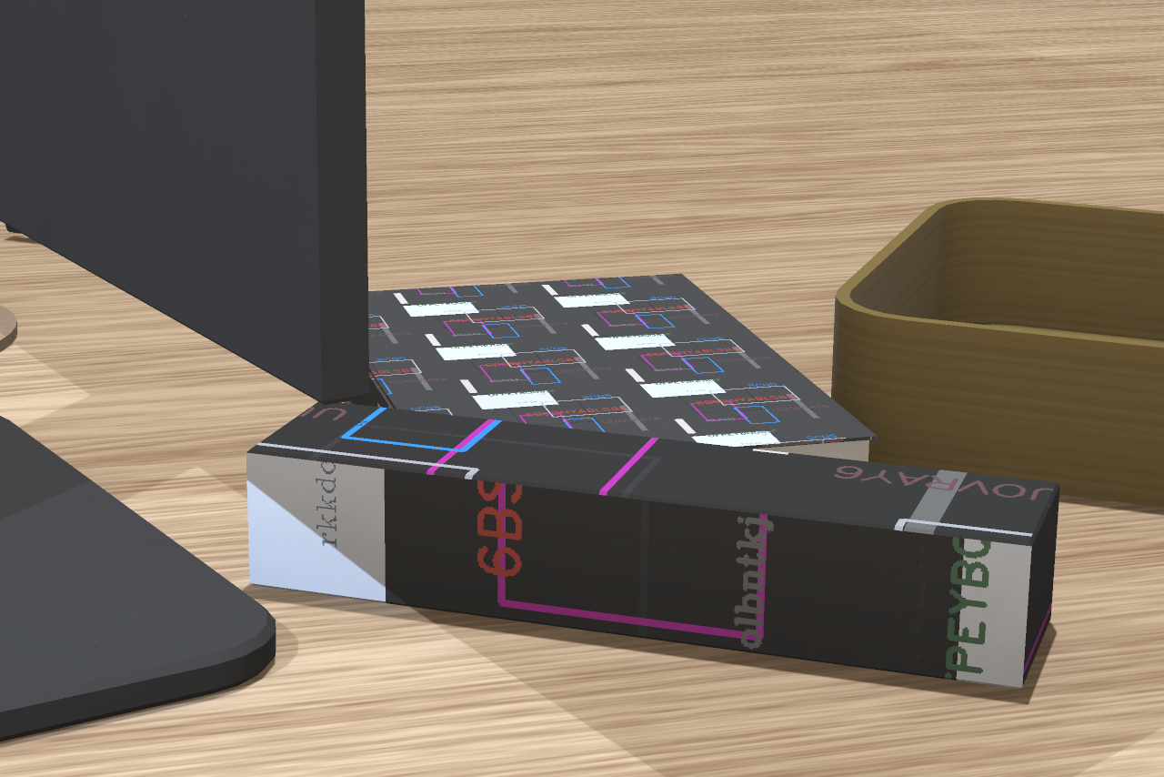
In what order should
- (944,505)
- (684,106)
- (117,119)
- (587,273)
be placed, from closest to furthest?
(117,119) → (944,505) → (587,273) → (684,106)

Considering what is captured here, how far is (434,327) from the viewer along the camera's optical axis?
2.757 ft

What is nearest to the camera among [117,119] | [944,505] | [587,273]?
[117,119]

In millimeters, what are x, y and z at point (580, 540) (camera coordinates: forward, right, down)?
(642, 0, 37)

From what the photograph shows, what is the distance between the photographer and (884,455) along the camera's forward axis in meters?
0.768

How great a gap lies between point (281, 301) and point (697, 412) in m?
0.370

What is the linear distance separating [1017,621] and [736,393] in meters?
0.180

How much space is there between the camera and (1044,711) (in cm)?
60.6

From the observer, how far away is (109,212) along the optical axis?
44.9 centimetres

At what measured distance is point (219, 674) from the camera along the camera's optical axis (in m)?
0.608

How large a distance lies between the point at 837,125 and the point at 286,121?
0.900m

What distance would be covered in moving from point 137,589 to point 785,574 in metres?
0.159

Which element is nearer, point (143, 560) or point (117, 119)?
point (117, 119)

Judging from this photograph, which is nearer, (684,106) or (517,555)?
(517,555)

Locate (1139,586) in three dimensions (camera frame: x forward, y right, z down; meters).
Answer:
(0.683, 0.146, 0.052)

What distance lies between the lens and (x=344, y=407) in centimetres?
70.0

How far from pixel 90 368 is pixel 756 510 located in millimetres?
311

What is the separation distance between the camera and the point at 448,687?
61.5 cm

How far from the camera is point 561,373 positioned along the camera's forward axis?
793 millimetres

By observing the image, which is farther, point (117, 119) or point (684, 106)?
point (684, 106)

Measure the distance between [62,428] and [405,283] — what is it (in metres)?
0.201

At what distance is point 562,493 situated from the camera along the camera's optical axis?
2.101ft

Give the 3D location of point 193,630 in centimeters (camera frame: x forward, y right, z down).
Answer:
(62.0, -9.2, 5.7)
